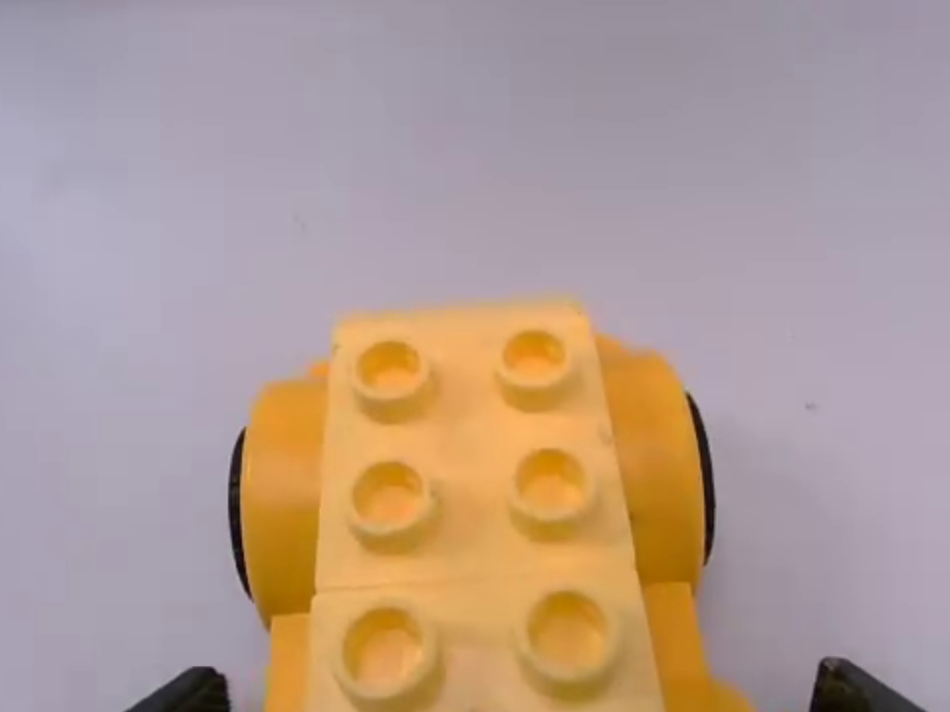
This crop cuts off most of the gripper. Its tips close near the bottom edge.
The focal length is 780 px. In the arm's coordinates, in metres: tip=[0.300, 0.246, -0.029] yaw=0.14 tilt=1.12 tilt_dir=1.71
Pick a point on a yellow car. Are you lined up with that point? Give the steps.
Yellow car: pixel (473, 534)
Where the gripper would land if it went straight down: (517, 706)
Offset right in the image ≈ -0.004 m
Offset up in the image ≈ 0.007 m
Image right, in the arm's axes = (cos(yaw), sin(yaw)) = (cos(0.14), sin(0.14)) = (0.990, 0.140)
Image up, in the arm's axes = (-sin(yaw), cos(yaw)) = (-0.140, 0.990)
Move = offset right × image right + offset up × image up = -0.004 × (0.990, 0.140) + 0.007 × (-0.140, 0.990) = (-0.005, 0.006) m
Target = tip + move = (0.300, 0.246) + (-0.005, 0.006) = (0.295, 0.252) m
Distance to move = √((-0.005)² + 0.006²) = 0.008 m
Lined up (within 0.02 m)? 0.008 < 0.02, so yes
